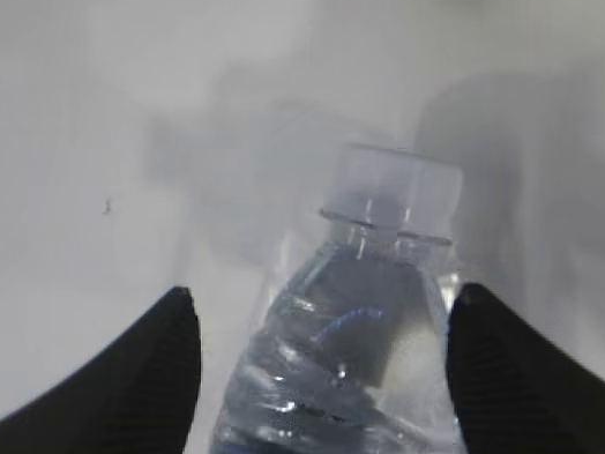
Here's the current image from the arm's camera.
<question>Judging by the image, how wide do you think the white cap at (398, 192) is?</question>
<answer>0.9 inches</answer>
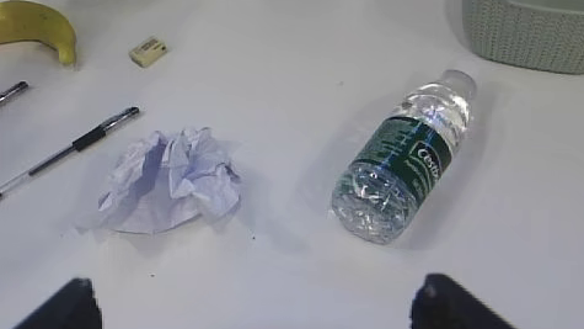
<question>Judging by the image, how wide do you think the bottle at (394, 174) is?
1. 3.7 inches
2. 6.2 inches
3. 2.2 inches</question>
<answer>3</answer>
